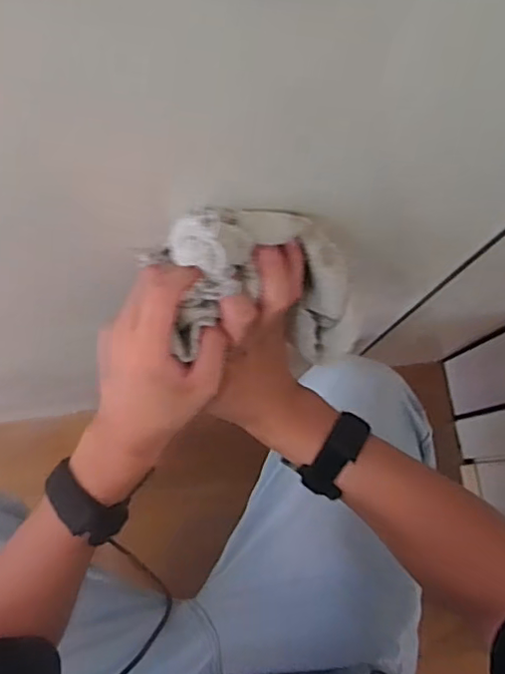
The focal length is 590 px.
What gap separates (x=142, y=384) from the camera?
0.362 m

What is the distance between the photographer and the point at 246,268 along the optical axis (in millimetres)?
352

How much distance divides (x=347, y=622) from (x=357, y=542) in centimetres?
7.2

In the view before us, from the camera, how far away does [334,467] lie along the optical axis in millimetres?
419

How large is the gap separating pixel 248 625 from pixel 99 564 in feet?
0.666

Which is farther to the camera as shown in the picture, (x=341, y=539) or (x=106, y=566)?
(x=106, y=566)

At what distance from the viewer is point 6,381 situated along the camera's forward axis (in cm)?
75.8

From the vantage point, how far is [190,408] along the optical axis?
0.373 metres

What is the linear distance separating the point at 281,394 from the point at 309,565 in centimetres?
19.9

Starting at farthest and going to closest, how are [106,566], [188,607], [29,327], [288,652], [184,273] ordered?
[29,327] > [106,566] > [188,607] > [288,652] > [184,273]

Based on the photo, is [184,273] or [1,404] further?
[1,404]

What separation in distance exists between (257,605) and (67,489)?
0.815 ft

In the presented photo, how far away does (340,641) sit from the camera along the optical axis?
50.5cm

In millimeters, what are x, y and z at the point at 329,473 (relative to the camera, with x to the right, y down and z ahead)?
(55, 98, 423)

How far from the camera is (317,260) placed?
366 millimetres

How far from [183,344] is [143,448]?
7.5 cm

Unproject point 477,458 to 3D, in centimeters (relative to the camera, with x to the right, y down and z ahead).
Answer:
(34.4, 18.6, 92.1)

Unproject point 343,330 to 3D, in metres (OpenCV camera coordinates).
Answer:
(0.065, -0.004, 0.437)

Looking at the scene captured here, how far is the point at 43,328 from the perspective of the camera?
0.758 m

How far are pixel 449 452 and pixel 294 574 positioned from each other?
0.494 metres

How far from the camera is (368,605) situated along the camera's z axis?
1.704 feet

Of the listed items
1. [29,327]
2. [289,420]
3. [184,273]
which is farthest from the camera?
[29,327]

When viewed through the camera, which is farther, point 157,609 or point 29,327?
point 29,327
